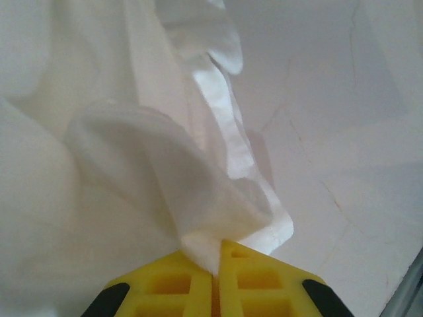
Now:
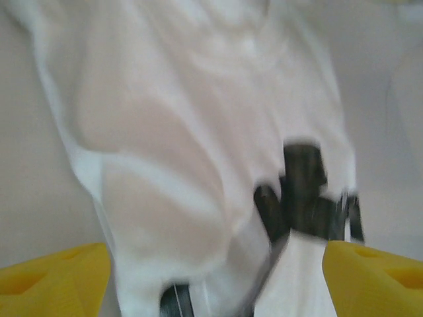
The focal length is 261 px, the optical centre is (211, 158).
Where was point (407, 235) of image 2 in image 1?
[388, 191]
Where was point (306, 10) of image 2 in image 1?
out of view
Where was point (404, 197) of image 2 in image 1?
[382, 151]
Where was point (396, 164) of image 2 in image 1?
[369, 116]
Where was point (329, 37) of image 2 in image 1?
out of view
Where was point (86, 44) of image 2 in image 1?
out of view
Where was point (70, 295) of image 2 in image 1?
on the gripper
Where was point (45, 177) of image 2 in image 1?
out of view
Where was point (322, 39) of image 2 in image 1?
out of view
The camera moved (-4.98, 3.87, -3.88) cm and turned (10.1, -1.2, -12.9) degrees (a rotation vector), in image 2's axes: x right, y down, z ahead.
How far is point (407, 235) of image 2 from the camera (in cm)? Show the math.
In image 1: (388, 191)
Lens distortion: small
With the camera's turn undone = (388, 191) rotated by (-10.1, 1.2, 12.9) degrees = (388, 283)
Disparity in y = 283 - 235 = 48 px
Pixels from centre = 283 - 158 = 125 px
Depth = (focal length · move down - pixels from centre · move ahead) / disparity = (261 · 3.87 - 125 · (-3.88)) / 48 = (1010.07 - (-485)) / 48 = 1495.07 / 48 = 31.1 cm
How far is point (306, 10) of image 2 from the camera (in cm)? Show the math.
In image 1: out of view, so can't triangulate
Estimated depth ≈ 29.8 cm
